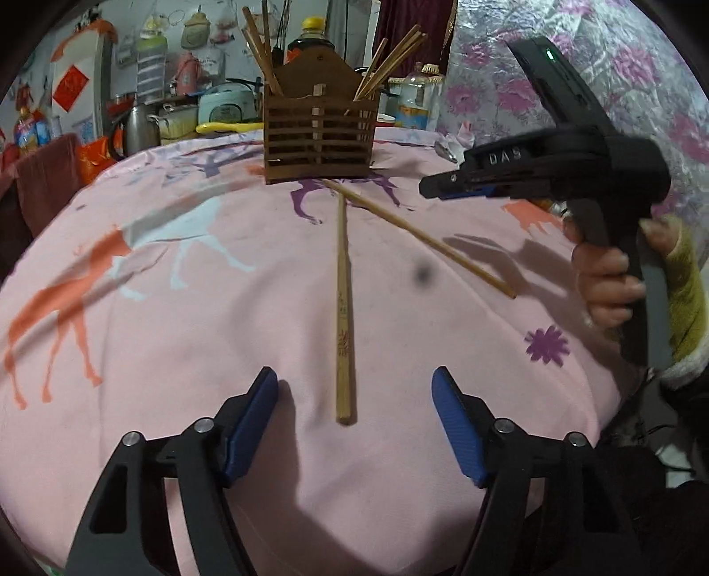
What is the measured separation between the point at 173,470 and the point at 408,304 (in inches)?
5.99

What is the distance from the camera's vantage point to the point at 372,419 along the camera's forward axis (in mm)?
112

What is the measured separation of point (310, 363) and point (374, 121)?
31.8cm

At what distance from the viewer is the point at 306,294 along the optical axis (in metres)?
0.168

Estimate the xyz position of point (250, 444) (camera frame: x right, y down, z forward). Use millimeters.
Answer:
(-34, 46, 75)

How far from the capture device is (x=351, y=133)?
302 millimetres

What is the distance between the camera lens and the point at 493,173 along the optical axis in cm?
12.3

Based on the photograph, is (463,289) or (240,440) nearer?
(240,440)

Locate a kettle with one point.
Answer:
[139, 129]

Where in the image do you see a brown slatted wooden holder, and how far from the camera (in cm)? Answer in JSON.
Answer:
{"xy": [321, 132], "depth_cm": 29.0}

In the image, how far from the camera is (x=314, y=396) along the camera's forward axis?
11.8cm

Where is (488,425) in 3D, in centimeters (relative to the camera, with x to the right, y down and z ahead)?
(4.3, 4.0, 7.3)

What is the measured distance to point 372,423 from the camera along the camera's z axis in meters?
0.111

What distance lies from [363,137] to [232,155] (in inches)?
10.33

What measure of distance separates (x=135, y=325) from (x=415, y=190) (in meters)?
0.332

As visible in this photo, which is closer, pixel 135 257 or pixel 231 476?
pixel 231 476

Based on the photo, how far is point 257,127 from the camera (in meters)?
0.595

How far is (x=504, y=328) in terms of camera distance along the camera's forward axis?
6.33 inches

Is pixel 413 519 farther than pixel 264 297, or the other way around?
pixel 264 297
